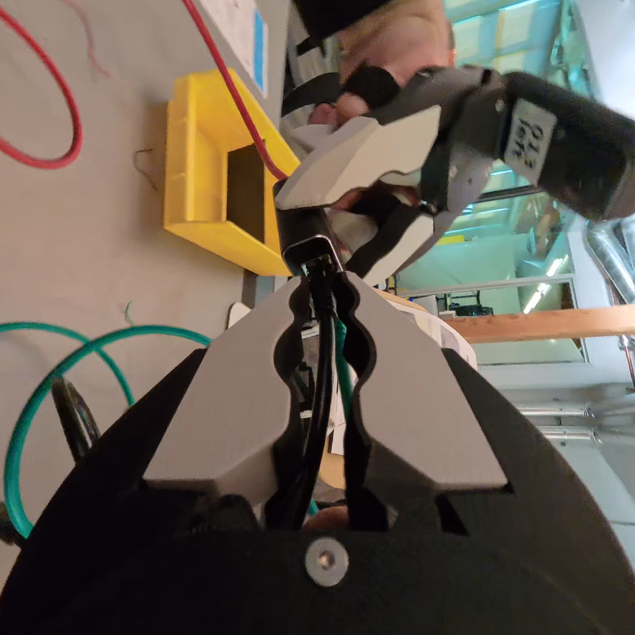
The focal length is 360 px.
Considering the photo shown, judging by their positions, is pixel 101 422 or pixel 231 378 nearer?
pixel 231 378

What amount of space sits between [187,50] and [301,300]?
0.620m

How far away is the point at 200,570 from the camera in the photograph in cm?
4.9

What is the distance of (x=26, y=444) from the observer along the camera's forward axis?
30.4 centimetres

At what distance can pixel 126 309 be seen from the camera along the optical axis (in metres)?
0.408

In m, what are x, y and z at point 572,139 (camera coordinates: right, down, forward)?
(0.125, -0.087, 0.173)

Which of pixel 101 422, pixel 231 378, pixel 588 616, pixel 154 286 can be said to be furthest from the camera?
pixel 154 286

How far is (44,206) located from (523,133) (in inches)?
15.29

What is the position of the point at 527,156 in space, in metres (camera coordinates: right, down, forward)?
(0.120, -0.093, 0.205)

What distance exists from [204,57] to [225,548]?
73.0cm

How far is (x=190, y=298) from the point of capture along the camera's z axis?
51.3 centimetres

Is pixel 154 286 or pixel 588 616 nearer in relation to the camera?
pixel 588 616

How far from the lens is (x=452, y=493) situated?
6.2cm

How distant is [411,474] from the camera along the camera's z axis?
0.214ft

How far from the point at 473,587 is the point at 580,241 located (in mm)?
4805

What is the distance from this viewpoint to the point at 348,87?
6.80 inches

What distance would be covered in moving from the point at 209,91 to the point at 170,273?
0.254 m

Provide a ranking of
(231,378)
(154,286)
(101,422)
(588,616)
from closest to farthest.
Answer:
1. (588,616)
2. (231,378)
3. (101,422)
4. (154,286)

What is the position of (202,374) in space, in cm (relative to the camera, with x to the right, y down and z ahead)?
(-2.8, 1.4, 8.7)

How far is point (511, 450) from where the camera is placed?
0.225 ft

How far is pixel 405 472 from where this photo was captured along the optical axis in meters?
0.066

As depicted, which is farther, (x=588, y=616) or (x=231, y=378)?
(x=231, y=378)

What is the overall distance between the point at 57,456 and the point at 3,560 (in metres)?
0.077
